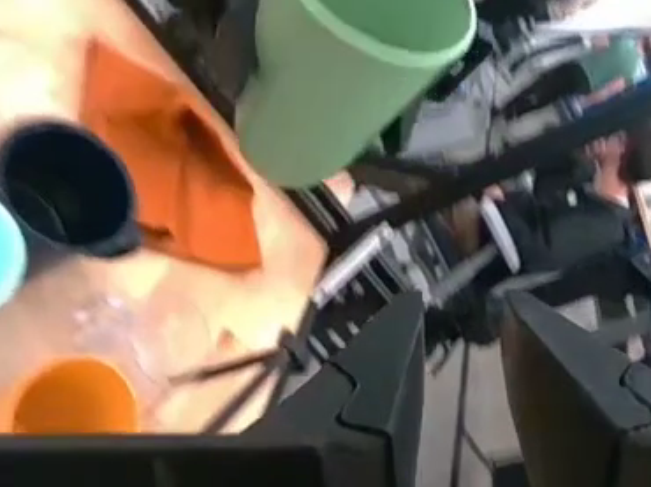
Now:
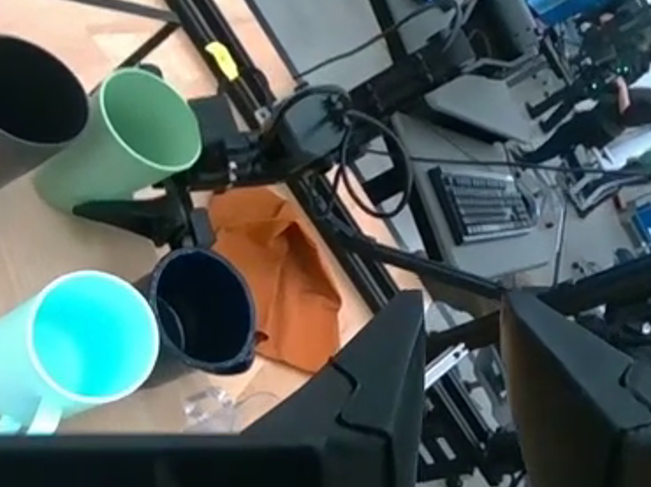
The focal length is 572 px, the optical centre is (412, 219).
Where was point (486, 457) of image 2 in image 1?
hidden
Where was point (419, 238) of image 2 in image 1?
hidden
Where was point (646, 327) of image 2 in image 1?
[571, 196]
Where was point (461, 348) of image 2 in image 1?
[385, 227]
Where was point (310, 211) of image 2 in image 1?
[209, 96]
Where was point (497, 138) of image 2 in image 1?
hidden
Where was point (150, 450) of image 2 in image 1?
on the gripper
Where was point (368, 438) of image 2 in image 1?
on the gripper
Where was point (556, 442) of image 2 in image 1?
on the gripper
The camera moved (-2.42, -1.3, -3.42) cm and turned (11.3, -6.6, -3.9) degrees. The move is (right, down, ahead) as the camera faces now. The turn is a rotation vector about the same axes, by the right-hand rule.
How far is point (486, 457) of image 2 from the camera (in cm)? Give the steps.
Match in image 1: hidden, so can't triangulate
Depth: about 94.7 cm
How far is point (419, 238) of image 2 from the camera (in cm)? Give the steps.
Match in image 1: hidden, so can't triangulate
Depth: about 109.1 cm
